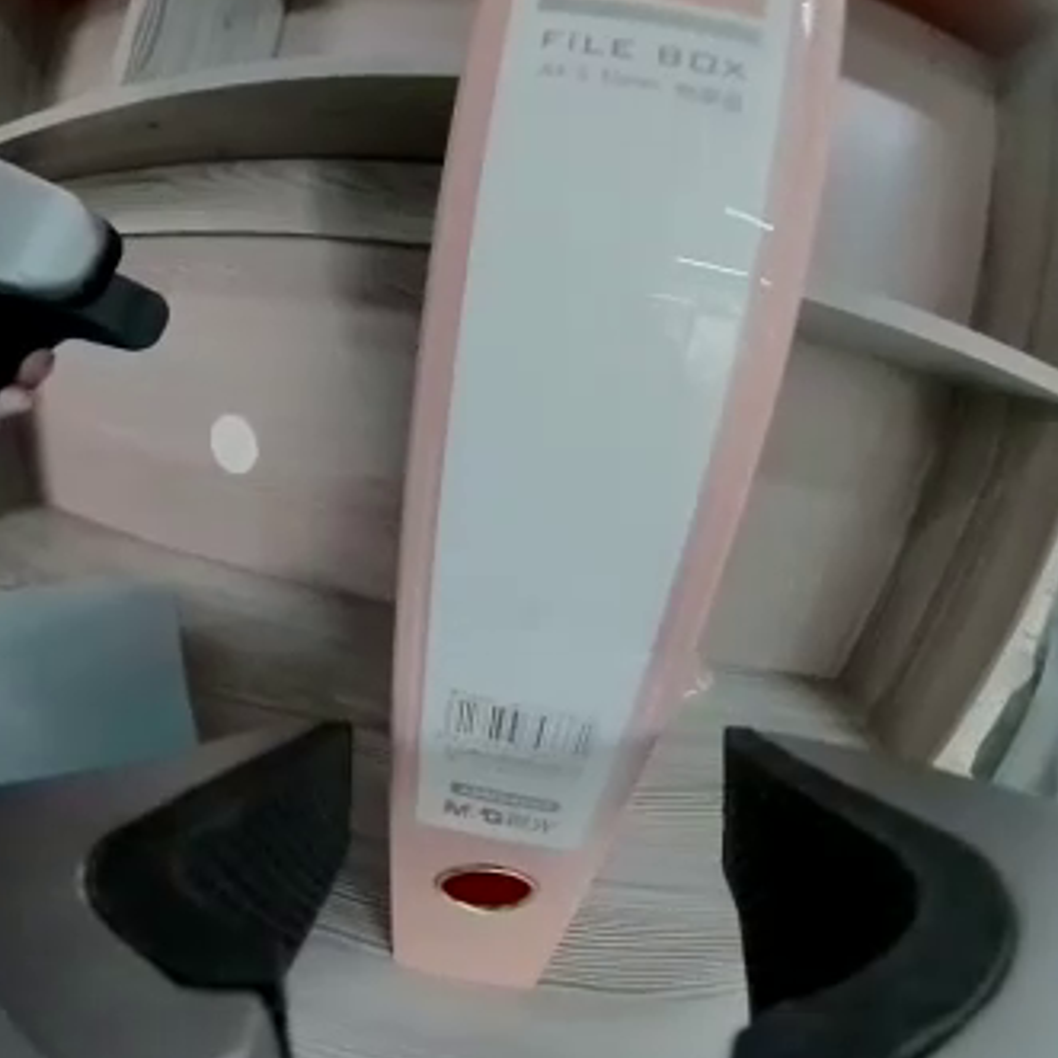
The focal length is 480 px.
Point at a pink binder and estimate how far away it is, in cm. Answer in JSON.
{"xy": [640, 119], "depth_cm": 6.0}
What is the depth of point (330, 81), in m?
0.17
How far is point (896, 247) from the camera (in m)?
0.27
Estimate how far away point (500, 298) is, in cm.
7.1
